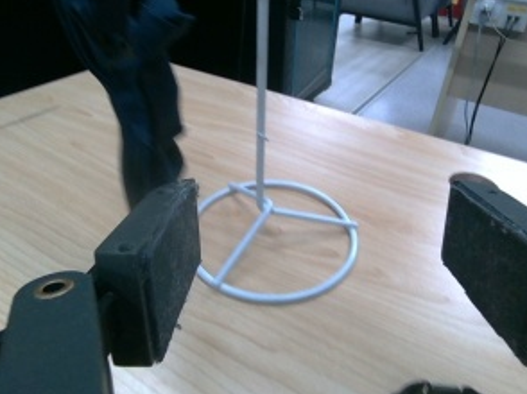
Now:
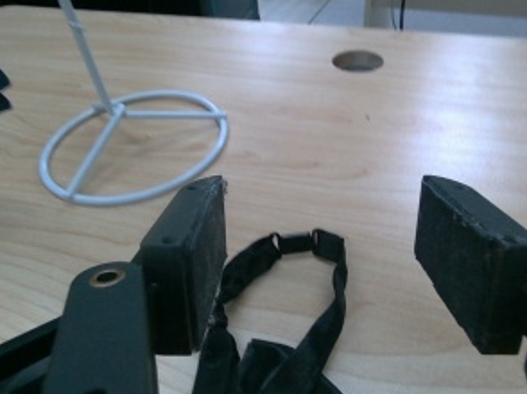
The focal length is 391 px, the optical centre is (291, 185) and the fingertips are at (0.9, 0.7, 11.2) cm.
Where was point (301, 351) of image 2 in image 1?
out of view
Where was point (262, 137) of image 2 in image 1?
[391, 256]
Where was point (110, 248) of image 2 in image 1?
[255, 351]
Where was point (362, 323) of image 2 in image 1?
out of view
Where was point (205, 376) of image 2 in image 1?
out of view
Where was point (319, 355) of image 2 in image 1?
out of view
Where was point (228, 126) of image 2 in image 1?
[357, 236]
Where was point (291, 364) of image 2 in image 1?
out of view
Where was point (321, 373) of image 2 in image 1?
out of view
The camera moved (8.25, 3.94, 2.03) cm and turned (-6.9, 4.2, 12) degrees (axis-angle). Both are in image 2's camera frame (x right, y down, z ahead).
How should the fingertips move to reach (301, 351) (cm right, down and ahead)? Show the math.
Same point in image 1: out of view, so can't triangulate
Depth ≈ 15.5 cm
Right of the camera = (x - centre x) * depth / focal length = (301 - 291) * 15.5 / 391 = 0.4 cm
Down from the camera = (y - centre y) * depth / focal length = (351 - 185) * 15.5 / 391 = 6.6 cm
From the fingertips = (right, down, depth) - fingertips = (0.4, 6.6, 15.5) - (0.9, 0.7, 11.2) = (-0.5, 5.9, 4.3) cm
Between the fingers? no
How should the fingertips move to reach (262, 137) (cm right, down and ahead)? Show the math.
Same point in image 1: (391, 256)
Lens distortion: small
With the camera's turn undone = (391, 256) rotated by (6.9, -4.2, -12) degrees = (368, 189)
Shift in x = 368 - 262 = 106 px
Pixels from centre = 368 - 291 = 77 px
Depth = (focal length * move right - pixels from centre * move ahead) / shift = (391 * 8.25 - 77 * 2.03) / 106 = (3225.75 - 156.31) / 106 = 3069.44 / 106 = 29.0 cm
Right of the camera = (x - centre x) * depth / focal length = (262 - 291) * 29.0 / 391 = -2.2 cm
Down from the camera = (y - centre y) * depth / focal length = (137 - 185) * 29.0 / 391 = -3.6 cm
From the fingertips = (right, down, depth) - fingertips = (-2.2, -3.6, 29.0) - (0.9, 0.7, 11.2) = (-3.1, -4.3, 17.8) cm
Between the fingers? no
